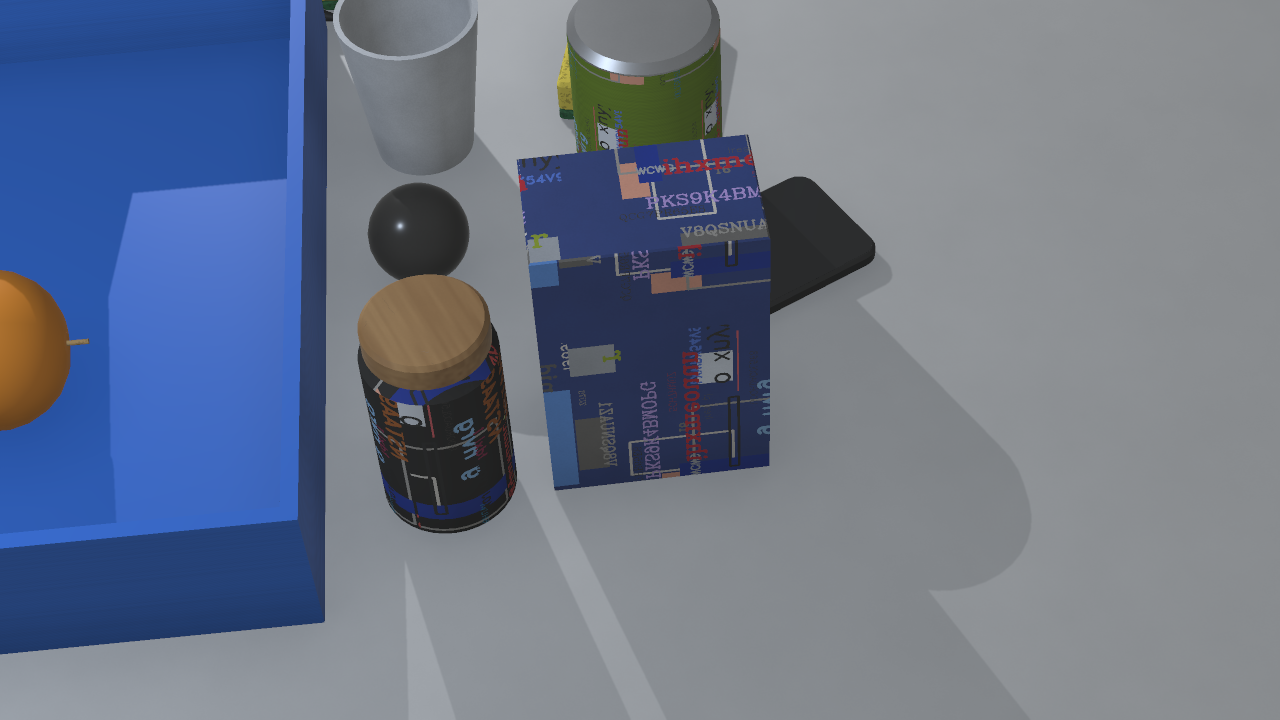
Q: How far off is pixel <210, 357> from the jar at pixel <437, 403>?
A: Approximately 19.3 centimetres.
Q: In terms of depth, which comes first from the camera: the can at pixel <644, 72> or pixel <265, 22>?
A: The can at pixel <644, 72>.
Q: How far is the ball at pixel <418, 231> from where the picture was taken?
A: Approximately 106.8 centimetres.
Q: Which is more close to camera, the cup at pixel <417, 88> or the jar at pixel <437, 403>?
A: The jar.
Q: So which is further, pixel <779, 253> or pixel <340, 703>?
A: Pixel <779, 253>.
